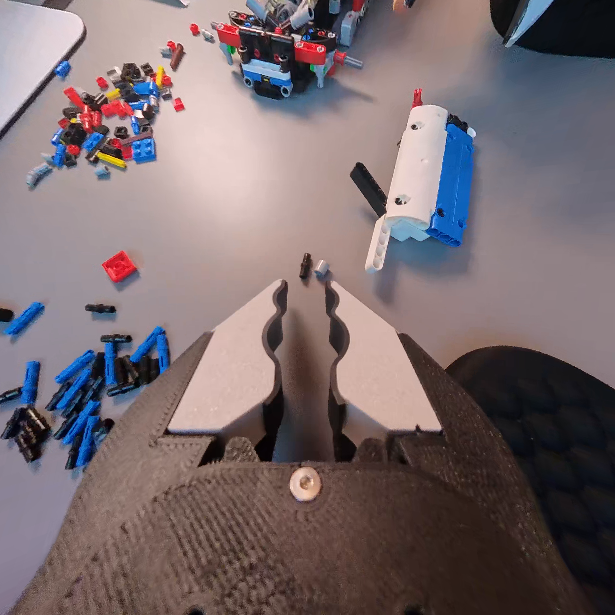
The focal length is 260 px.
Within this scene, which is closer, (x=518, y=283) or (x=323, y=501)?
(x=323, y=501)

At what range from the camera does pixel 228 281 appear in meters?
0.168

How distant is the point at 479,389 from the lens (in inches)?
5.02

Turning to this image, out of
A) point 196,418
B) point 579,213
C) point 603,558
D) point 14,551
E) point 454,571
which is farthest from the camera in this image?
point 579,213

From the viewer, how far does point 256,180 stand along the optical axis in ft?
0.620

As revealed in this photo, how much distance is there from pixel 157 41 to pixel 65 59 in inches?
3.28

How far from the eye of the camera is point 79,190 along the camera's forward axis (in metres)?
0.192

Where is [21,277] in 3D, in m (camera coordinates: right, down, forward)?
(-0.192, -0.020, 0.174)

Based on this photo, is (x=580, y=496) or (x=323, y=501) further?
(x=580, y=496)

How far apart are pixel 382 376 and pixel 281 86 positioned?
9.19 inches

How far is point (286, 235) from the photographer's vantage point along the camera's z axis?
0.176m

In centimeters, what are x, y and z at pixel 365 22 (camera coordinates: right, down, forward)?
(5.2, -25.4, 23.0)

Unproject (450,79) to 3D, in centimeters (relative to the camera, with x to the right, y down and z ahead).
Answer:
(11.5, -18.4, 20.7)

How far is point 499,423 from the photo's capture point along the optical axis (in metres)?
0.122

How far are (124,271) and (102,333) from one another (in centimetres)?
4.1

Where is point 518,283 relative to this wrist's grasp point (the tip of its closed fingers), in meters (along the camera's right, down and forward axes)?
(0.130, 0.000, 0.006)

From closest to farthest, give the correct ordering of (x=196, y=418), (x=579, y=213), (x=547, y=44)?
(x=196, y=418) → (x=579, y=213) → (x=547, y=44)

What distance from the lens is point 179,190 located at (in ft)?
0.620

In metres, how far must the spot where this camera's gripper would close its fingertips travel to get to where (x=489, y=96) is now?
0.211

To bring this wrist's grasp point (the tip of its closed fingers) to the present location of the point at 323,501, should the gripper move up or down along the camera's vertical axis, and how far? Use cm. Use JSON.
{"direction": "down", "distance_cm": 5.0}

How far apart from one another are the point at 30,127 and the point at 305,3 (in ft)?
0.779

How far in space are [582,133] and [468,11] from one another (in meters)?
0.152

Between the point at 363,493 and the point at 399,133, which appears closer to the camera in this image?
the point at 363,493

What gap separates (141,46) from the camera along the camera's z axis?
233 millimetres

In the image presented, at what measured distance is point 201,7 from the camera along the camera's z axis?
0.803ft

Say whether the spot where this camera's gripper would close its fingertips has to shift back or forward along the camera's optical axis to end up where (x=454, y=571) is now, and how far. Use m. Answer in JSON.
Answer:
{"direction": "back", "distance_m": 0.112}

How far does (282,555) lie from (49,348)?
0.196 metres
